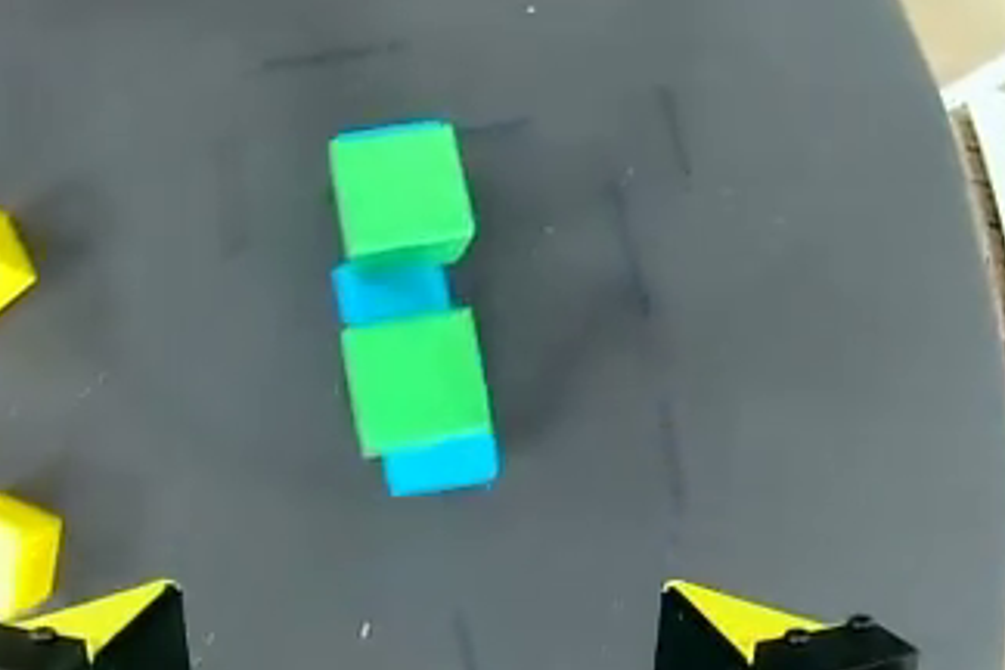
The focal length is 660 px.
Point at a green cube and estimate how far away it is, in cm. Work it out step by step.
Position in the image: (414, 370)
Opposite edges: (351, 394), (482, 368)
Apparent size = sqrt((482 - 351)^2 + (394 - 368)^2) = 134 px
True size ≈ 3.1 cm
Distance from the camera = focal length * true size / apparent size = 660 * 3.1 / 134 = 15.3 cm
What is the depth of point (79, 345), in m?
0.194
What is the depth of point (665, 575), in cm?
21.3
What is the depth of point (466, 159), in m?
0.214
